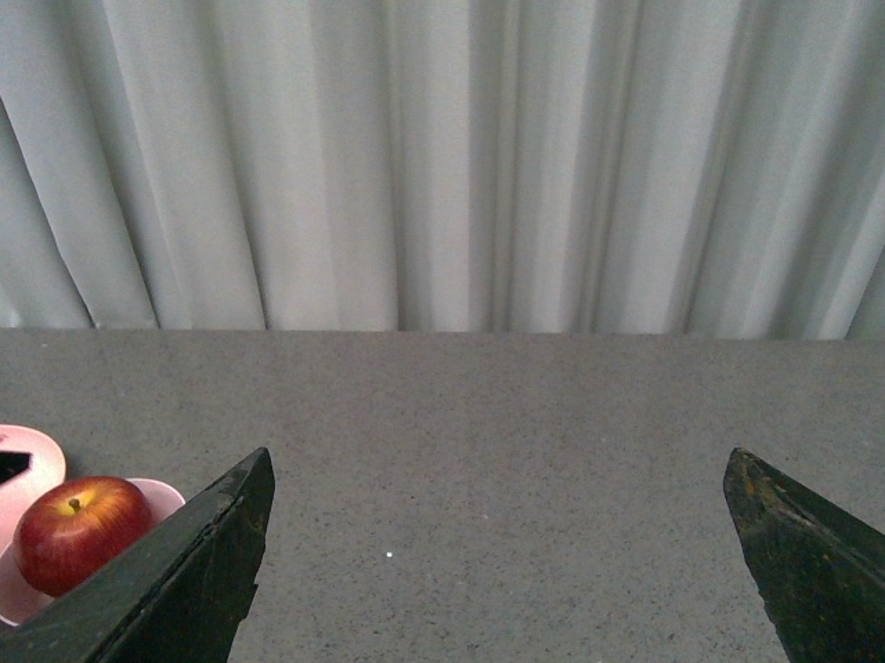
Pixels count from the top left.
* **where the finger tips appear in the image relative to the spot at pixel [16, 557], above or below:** Above.
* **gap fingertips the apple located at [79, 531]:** 35.6cm.
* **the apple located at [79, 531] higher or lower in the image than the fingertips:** Lower.
